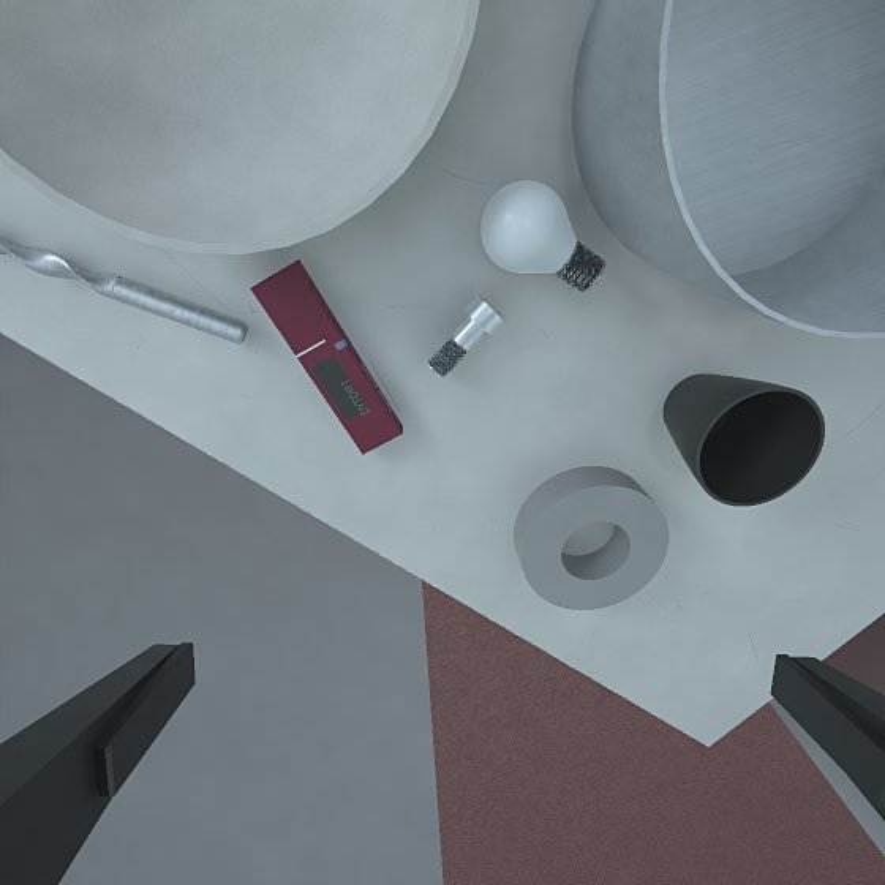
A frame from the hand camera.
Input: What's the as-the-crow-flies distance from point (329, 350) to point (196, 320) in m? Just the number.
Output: 0.049
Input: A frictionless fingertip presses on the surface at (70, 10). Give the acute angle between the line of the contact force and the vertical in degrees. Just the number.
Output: 33
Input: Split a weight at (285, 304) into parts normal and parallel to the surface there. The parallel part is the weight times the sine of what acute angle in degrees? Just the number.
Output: 0
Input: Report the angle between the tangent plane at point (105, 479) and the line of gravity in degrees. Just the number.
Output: 0
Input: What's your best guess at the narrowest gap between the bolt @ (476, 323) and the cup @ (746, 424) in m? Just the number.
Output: 0.079
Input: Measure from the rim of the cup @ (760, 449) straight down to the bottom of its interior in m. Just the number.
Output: 0.043
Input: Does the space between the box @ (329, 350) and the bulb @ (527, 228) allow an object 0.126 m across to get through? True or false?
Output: False.
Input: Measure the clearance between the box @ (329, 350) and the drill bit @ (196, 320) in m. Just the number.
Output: 0.010
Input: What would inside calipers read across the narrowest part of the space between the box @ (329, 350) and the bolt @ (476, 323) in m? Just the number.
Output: 0.023
